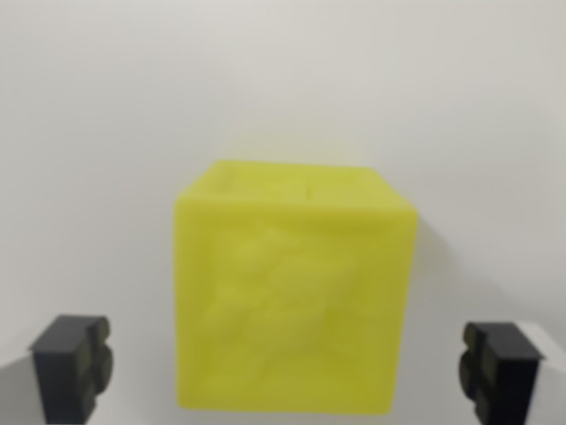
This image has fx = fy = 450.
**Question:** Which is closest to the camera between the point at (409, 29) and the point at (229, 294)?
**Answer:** the point at (229, 294)

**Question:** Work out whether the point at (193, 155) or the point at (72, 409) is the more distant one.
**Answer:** the point at (193, 155)

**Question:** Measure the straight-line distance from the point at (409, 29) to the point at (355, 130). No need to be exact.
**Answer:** roughly 33 millimeters

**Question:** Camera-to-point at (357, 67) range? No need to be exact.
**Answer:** roughly 137 millimeters

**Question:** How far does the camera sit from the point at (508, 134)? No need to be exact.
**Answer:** roughly 142 millimeters

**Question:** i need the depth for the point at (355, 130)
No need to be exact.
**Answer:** roughly 142 millimeters

